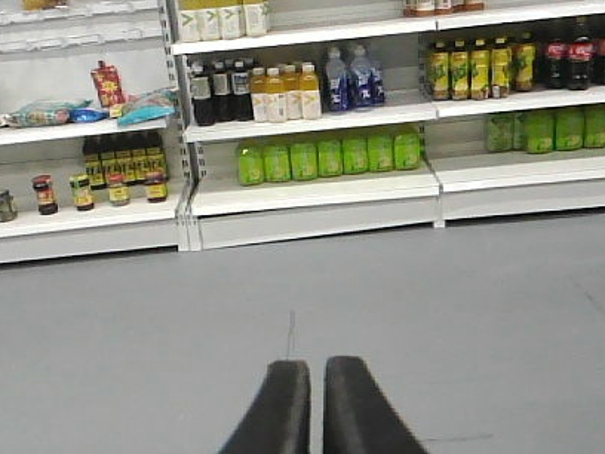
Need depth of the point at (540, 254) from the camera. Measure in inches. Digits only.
93.4
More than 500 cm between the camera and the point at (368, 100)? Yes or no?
No
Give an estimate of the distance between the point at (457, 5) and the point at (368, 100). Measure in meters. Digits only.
0.450
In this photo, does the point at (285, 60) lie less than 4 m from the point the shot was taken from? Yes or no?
Yes
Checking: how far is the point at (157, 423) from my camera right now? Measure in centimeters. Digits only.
172.4
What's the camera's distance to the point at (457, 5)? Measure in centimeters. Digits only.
258.7
